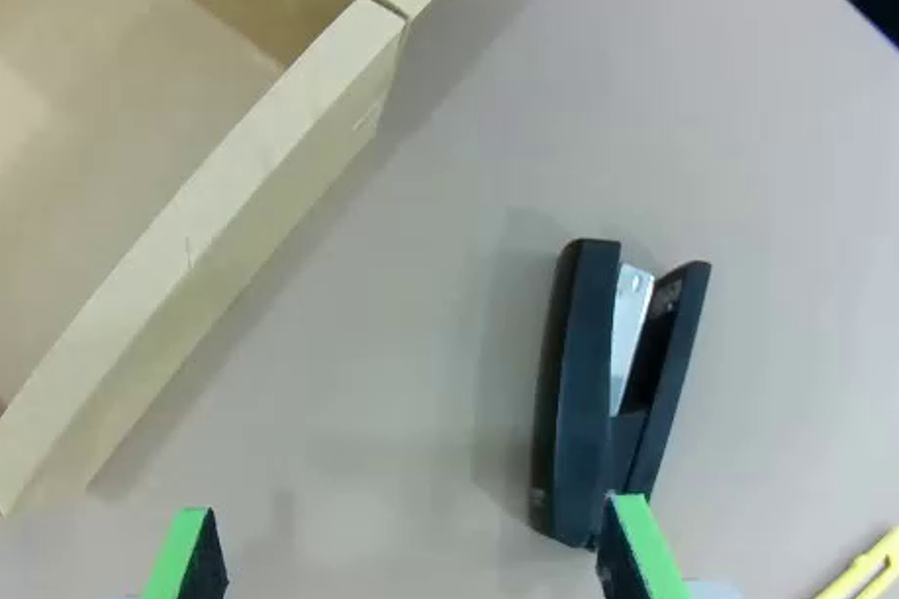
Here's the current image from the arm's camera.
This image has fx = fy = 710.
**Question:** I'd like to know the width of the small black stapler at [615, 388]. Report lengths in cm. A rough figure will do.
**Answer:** approx. 5 centimeters

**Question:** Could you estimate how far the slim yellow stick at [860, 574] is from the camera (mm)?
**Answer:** approx. 278 millimeters

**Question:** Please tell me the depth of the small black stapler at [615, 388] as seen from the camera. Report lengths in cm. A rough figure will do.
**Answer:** approx. 26 centimeters

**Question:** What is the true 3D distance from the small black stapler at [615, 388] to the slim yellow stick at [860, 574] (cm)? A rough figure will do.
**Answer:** approx. 18 centimeters

